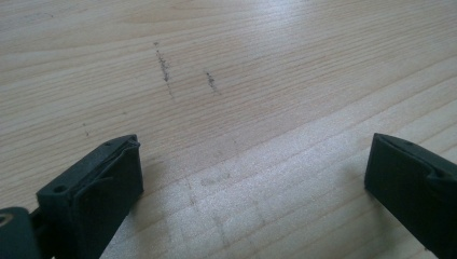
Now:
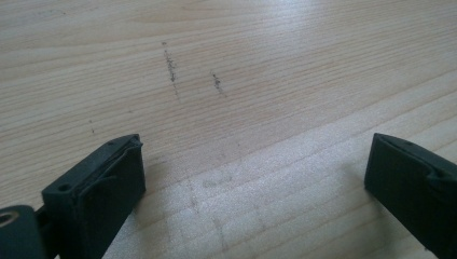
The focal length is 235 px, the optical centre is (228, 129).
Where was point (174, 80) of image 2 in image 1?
[167, 80]
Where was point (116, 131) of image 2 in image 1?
[111, 133]
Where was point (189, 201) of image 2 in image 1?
[188, 200]
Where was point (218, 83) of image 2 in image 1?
[212, 81]
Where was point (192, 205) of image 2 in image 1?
[191, 204]
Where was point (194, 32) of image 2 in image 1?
[186, 32]
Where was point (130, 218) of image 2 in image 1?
[129, 219]
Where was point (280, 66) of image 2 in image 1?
[273, 62]
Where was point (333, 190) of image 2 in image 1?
[330, 182]
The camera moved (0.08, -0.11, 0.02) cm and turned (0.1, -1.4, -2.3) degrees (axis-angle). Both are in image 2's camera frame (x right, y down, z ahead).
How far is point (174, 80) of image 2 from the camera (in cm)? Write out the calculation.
Same point in image 1: (167, 80)
Lens distortion: small
Without the rotation = (167, 80) rotated by (-0.1, 1.4, 2.3) degrees = (175, 78)
Shift in y = 78 - 80 = -2 px, too small to triangulate
Depth by eye: about 12.3 cm
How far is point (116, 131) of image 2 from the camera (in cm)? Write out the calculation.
Same point in image 1: (111, 133)
Lens distortion: small
Without the rotation = (111, 133) rotated by (-0.1, 1.4, 2.3) degrees = (118, 129)
Shift in x = 118 - 116 = 2 px, too small to triangulate
Depth by eye: about 11.0 cm
